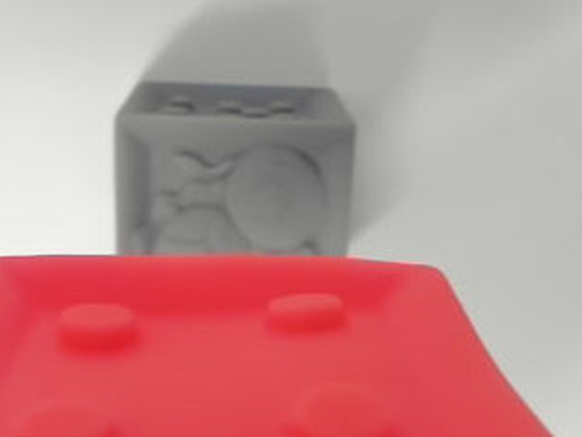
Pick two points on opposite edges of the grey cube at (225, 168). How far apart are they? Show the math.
Physical size ≈ 5.2 cm
Edges: (118, 168), (350, 168)
Size in pixels = 350 - 118 = 232 px
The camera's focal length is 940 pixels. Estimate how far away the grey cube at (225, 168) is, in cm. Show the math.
Distance from the camera = focal length · physical size / size in pixels = 940 · 5.2 / 232 = 21.1 cm
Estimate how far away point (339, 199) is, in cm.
21.4
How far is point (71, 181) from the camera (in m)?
0.264
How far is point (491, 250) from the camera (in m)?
0.269
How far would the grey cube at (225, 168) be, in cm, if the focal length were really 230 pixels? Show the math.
Distance from the camera = focal length · physical size / size in pixels = 230 · 5.2 / 232 = 5.2 cm
